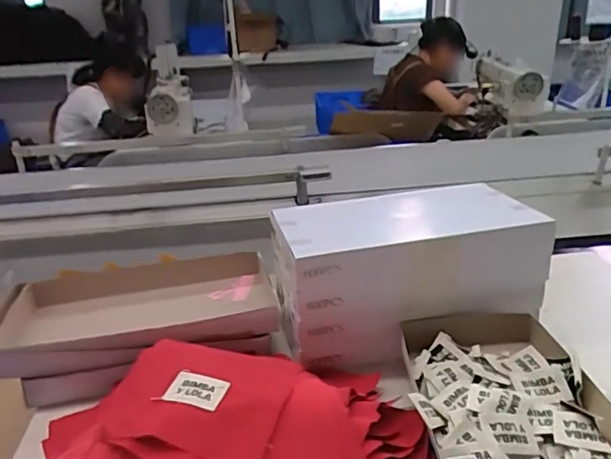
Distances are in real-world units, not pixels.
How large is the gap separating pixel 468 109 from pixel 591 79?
0.577 metres

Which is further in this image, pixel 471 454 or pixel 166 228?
pixel 166 228

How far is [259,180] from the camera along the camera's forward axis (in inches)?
46.50

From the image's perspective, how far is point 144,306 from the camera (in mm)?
711

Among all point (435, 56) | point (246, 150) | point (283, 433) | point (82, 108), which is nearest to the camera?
point (283, 433)

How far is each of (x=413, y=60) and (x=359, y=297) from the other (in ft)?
8.055

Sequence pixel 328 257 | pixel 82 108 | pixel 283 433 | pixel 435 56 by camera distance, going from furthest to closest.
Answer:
1. pixel 435 56
2. pixel 82 108
3. pixel 328 257
4. pixel 283 433

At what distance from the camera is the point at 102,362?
57.5 cm

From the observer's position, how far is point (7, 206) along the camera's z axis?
1.106 metres

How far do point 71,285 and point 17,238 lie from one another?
0.485 metres

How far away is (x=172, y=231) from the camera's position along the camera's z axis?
3.758 ft

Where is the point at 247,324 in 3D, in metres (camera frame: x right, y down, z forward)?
(-0.068, 0.112, 0.616)

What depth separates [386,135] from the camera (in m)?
2.104

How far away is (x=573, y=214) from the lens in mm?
1289

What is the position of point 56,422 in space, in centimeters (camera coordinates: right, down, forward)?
(-27.4, 21.2, 57.6)

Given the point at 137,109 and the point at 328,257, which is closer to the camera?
the point at 328,257

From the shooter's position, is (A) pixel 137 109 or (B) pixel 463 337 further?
(A) pixel 137 109

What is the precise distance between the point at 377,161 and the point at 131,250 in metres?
0.805

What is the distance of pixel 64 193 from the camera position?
115.5 cm

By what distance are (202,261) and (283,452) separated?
0.386 m

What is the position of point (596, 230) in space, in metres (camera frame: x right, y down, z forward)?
(0.683, 0.003, 1.231)

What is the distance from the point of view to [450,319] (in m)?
0.617

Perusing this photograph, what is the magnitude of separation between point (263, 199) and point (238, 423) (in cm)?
80.9
